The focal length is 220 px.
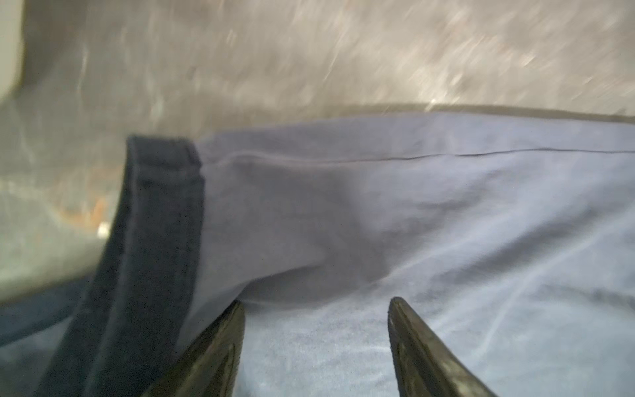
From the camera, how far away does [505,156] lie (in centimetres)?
11.5

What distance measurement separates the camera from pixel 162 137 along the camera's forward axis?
91 mm

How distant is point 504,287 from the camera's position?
0.390 feet

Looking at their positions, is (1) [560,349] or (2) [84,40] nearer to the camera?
(2) [84,40]

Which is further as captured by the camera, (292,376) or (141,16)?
(292,376)

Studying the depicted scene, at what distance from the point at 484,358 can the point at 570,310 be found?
57 mm

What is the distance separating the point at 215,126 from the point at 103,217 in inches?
2.24

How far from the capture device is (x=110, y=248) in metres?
0.087

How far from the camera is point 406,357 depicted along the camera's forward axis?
0.077 m

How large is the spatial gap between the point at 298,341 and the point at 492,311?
10.6 cm

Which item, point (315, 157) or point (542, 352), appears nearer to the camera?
point (315, 157)

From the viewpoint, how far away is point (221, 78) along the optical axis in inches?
3.67

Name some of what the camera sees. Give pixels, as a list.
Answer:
- dark trim band (155, 241)

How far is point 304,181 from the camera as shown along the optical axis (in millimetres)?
102

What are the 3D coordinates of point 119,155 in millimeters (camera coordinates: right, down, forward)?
(-80, -14, 90)

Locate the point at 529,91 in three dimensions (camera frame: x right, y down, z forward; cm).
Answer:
(10.9, -4.8, 11.4)

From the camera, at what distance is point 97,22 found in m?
0.085

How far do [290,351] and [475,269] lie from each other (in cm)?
10.1
